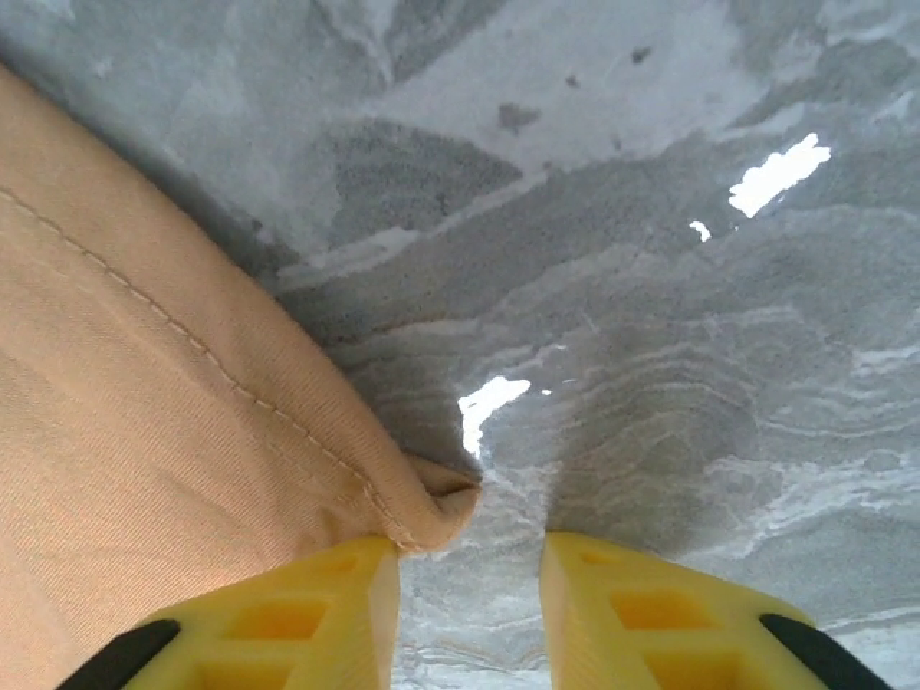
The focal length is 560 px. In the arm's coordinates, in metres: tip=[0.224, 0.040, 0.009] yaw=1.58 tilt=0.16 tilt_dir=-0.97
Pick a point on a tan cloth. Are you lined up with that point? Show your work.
Tan cloth: at (187, 446)
Where the gripper would land: (469, 551)
Error right in the image: about -0.040 m
Error up in the image: about 0.024 m
Image right, in the arm's axes = (cos(yaw), sin(yaw)) = (cos(1.58), sin(1.58)) = (-0.009, 1.000)
Image up, in the arm's axes = (-sin(yaw), cos(yaw)) = (-1.000, -0.009)
Move = error right * image right + error up * image up = -0.040 * (-0.009, 1.000) + 0.024 * (-1.000, -0.009) = (-0.024, -0.040) m
Target = tip + move = (0.224, 0.040) + (-0.024, -0.040) = (0.200, 0.000) m
Distance to move = sqrt((-0.024)^2 + (-0.040)^2) = 0.047 m
Lined up (within 0.02 m)? 0.047 >= 0.02, so no
